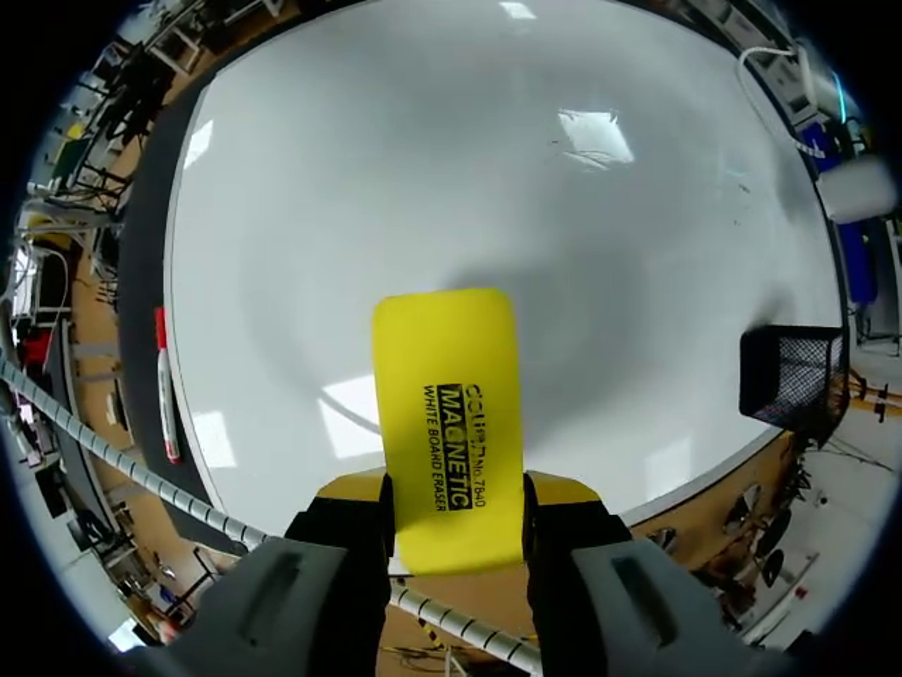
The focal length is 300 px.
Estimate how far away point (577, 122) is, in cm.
15.8
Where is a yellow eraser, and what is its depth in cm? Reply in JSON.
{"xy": [443, 344], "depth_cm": 9.7}
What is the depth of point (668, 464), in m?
0.170
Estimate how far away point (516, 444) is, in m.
0.095
